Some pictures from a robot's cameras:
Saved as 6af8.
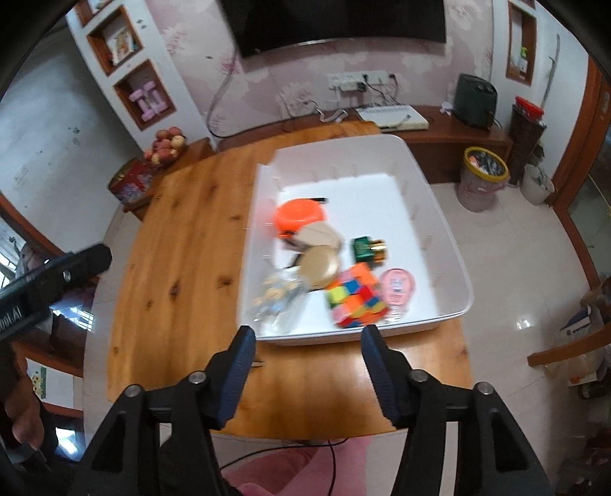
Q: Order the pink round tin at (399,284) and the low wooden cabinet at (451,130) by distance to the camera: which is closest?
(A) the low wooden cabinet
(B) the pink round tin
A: B
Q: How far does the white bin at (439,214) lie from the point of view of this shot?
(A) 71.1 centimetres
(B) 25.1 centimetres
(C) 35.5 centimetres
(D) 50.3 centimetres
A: B
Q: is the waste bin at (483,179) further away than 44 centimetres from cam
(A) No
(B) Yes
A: B
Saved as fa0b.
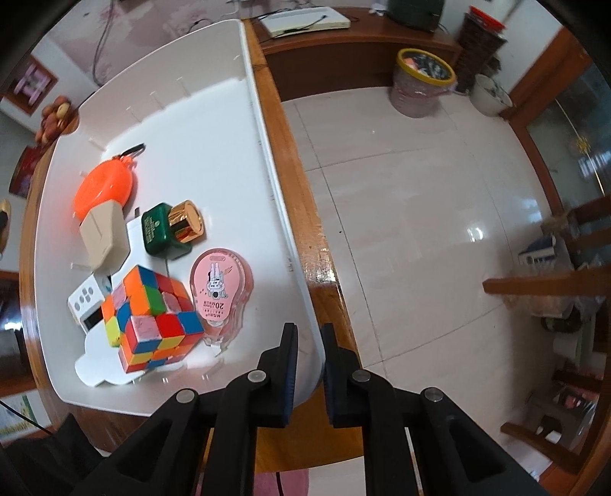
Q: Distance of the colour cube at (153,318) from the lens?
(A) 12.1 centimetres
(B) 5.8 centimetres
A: A
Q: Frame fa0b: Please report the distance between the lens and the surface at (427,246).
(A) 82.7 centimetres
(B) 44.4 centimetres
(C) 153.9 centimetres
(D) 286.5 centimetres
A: A
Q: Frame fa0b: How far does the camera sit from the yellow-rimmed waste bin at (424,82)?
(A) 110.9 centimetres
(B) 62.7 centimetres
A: B
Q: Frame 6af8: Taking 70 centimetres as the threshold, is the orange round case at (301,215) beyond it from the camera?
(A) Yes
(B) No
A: B
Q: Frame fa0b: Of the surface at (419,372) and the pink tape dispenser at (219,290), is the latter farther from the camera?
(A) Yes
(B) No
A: B
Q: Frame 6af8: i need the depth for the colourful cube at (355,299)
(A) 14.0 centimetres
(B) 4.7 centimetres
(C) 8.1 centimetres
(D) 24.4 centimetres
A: D
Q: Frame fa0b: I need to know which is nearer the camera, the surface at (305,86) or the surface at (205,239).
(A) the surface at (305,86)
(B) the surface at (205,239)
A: B
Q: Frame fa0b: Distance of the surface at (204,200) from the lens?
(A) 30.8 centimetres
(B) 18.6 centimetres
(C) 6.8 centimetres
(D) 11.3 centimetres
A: B
